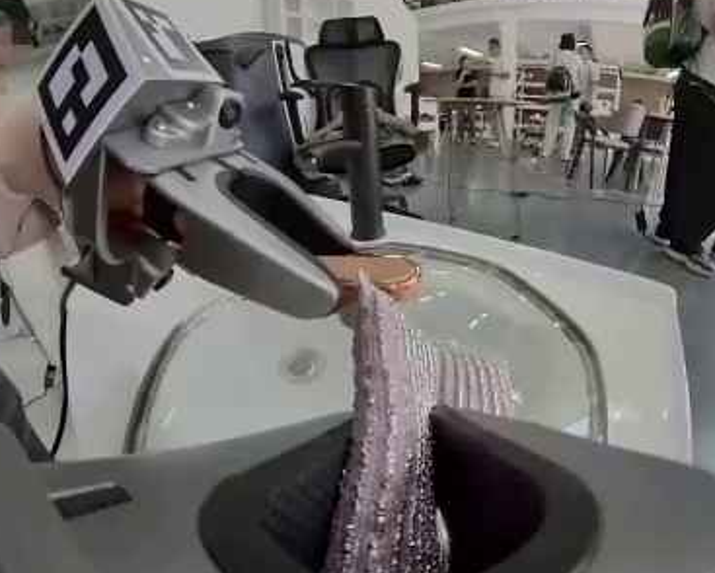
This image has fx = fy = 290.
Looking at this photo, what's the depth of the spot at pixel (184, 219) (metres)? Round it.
Approx. 0.12 m
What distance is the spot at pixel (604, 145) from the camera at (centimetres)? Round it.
Approx. 176 cm
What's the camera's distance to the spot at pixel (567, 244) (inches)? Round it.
Approx. 49 in
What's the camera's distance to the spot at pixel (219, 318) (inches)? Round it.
Approx. 10 in
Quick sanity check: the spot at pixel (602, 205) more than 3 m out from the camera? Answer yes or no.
No
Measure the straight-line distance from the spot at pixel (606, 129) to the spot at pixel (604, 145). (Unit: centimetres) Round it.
Approx. 17 cm
